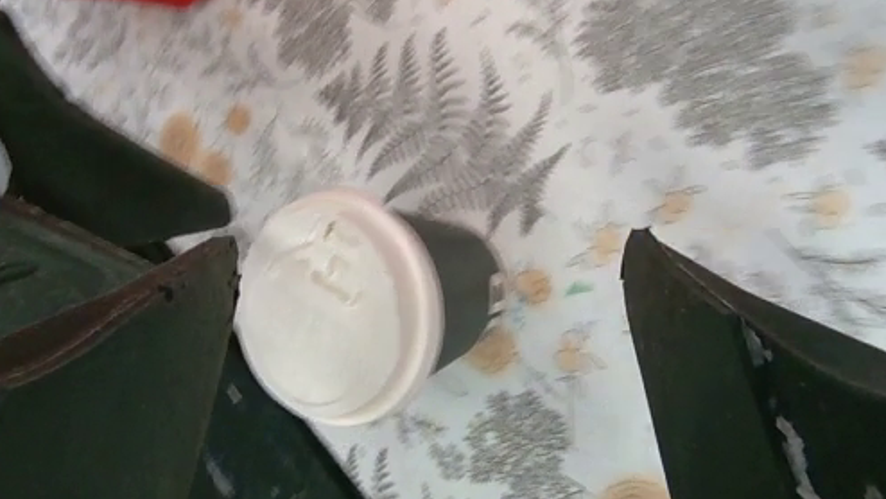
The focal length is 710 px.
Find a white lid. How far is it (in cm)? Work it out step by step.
Location: (338, 325)
Edges: (292, 205), (384, 413)
Apparent size = √((384 − 292)² + (413 − 205)²) = 227 px
True size ≈ 8.5 cm
Depth = focal length × true size / apparent size = 710 × 8.5 / 227 = 26.6 cm
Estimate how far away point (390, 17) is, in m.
0.400
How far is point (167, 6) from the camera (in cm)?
45.5
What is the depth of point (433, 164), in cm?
38.0
